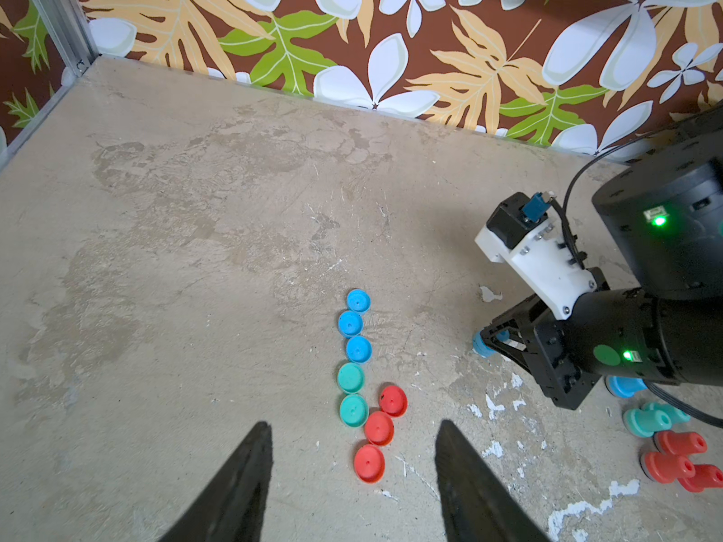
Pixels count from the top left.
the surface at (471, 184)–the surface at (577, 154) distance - 366 mm.
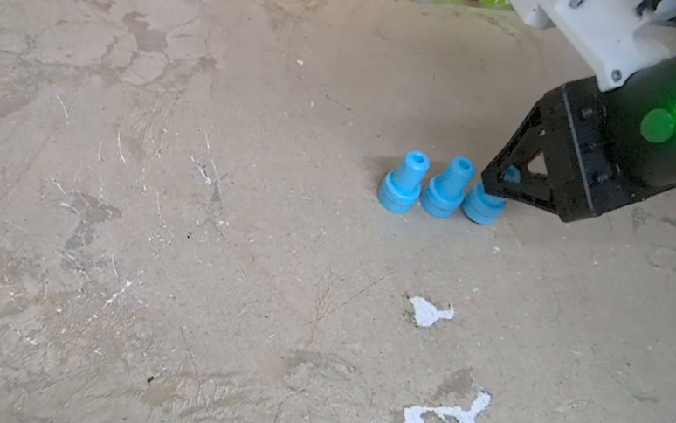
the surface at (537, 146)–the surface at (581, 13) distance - 69 mm.
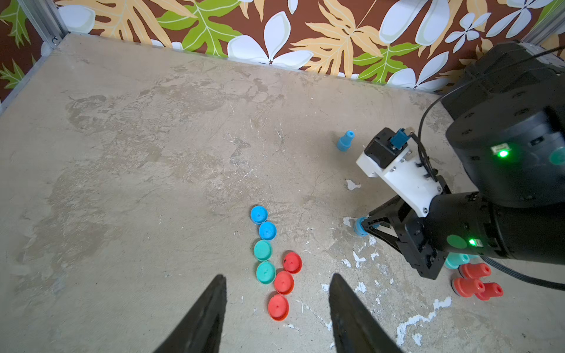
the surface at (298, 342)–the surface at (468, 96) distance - 709 mm.
